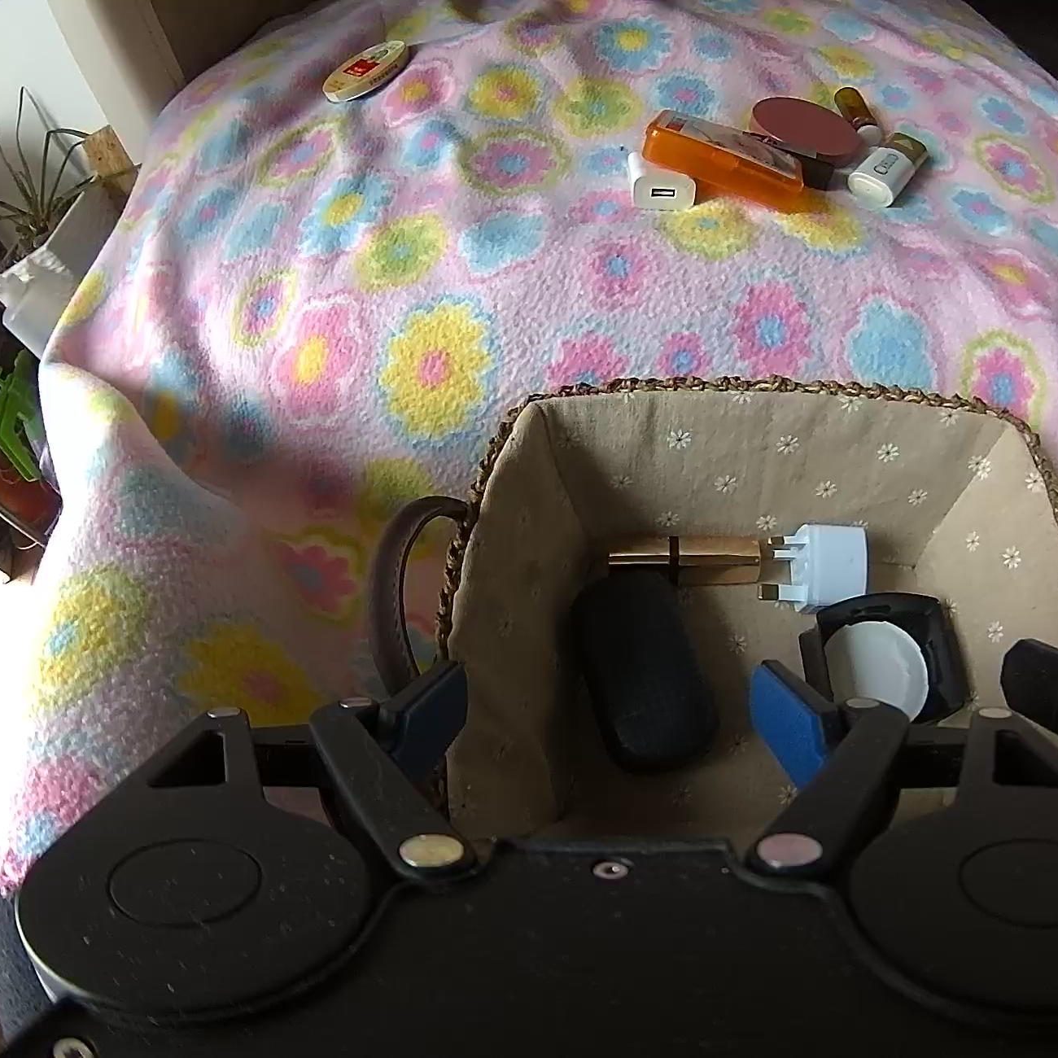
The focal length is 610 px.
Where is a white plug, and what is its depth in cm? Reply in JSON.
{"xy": [828, 566], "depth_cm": 25.4}
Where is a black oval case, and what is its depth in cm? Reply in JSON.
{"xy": [645, 676], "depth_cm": 24.0}
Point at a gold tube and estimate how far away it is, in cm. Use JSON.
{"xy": [690, 558], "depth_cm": 27.8}
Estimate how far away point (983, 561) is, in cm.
23.7
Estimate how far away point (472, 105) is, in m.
0.332
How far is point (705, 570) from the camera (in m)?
0.280
